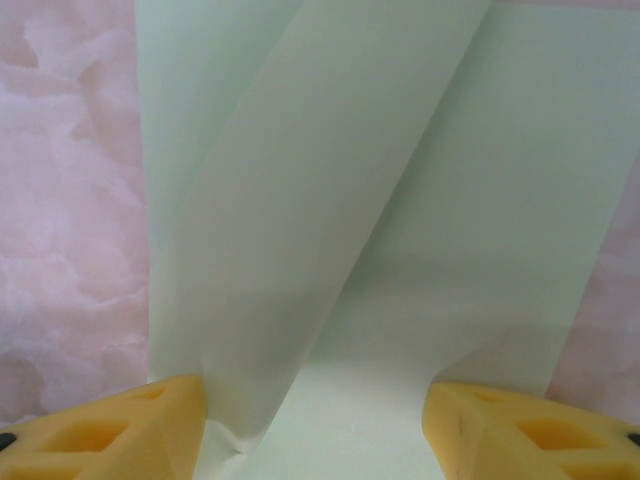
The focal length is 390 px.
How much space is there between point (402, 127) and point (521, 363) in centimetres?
5.3

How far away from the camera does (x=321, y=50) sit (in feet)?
0.235

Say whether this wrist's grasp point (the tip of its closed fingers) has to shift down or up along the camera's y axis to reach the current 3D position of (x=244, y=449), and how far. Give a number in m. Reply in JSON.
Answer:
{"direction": "down", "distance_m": 0.019}

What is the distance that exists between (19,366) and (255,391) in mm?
87

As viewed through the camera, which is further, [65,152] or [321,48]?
[65,152]

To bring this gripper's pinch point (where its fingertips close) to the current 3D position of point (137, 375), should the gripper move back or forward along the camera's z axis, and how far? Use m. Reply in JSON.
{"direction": "forward", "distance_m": 0.018}

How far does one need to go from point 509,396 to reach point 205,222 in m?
0.072

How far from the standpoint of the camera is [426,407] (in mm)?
88

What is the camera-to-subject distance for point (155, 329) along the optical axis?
0.102 m

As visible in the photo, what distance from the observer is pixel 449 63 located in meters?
0.067

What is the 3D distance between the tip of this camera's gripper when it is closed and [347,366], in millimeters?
10

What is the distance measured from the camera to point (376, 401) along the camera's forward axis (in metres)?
0.091

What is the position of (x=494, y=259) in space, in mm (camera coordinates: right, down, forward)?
(33, 3, 75)

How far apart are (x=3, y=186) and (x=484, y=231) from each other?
120mm

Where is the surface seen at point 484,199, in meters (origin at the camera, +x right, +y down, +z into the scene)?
(0.030, -0.008, 0.072)

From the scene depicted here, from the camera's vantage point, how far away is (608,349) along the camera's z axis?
74mm

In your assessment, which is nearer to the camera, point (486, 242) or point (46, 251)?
point (486, 242)

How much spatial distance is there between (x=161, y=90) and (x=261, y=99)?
0.023 meters

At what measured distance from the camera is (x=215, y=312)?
0.302 feet

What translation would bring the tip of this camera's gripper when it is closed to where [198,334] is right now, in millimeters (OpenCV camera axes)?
(-30, -13, 2)

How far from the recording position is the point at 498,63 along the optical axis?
2.56 inches

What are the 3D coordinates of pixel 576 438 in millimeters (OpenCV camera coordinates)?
(44, 33, 66)

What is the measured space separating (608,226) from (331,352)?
0.195 ft

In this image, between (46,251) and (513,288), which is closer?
(513,288)

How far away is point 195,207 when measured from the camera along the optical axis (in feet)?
0.287
